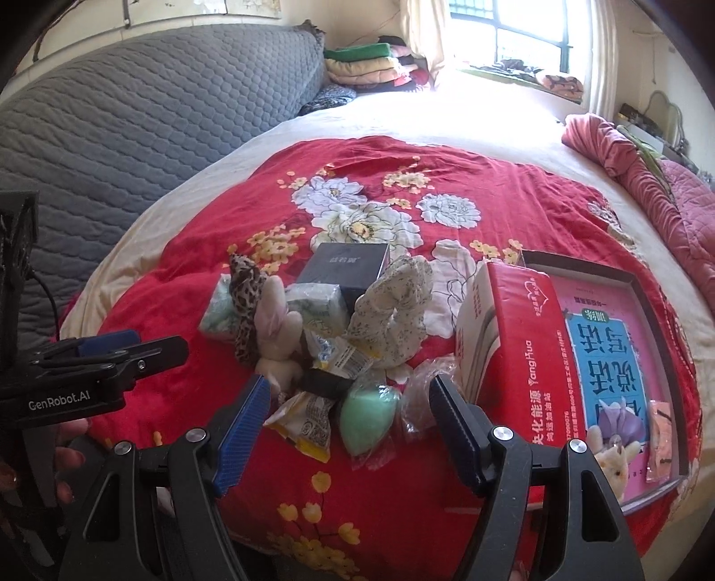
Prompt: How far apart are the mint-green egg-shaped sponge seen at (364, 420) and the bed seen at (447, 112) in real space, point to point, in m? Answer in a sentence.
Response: It comes to 1.235 meters.

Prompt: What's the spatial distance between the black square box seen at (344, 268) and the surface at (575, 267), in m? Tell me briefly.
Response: Roughly 0.303 meters in a straight line.

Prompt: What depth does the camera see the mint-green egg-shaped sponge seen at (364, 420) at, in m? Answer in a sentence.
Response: It's roughly 0.189 meters from the lens.

